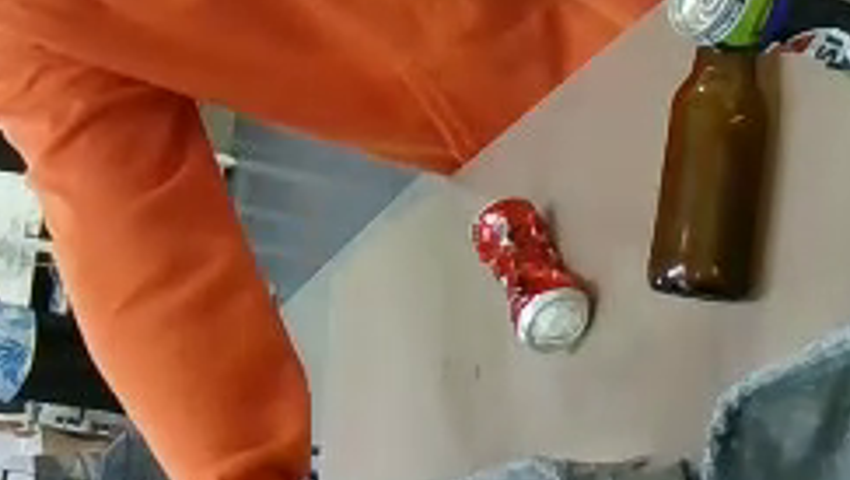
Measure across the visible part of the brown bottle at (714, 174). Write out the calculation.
True size ≈ 5.3 cm
Opposite edges: (665, 167), (762, 181)
Size in pixels = √((762 - 665)² + (181 - 167)²) = 98 px
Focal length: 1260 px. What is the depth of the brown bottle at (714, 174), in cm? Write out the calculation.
Depth = focal length × true size / size in pixels = 1260 × 5.3 / 98 = 68.1 cm
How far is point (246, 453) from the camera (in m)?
0.77
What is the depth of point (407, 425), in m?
1.06
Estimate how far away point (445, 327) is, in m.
1.03
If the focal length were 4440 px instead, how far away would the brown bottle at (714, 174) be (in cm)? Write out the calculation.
Depth = focal length × true size / size in pixels = 4440 × 5.3 / 98 = 240.1 cm
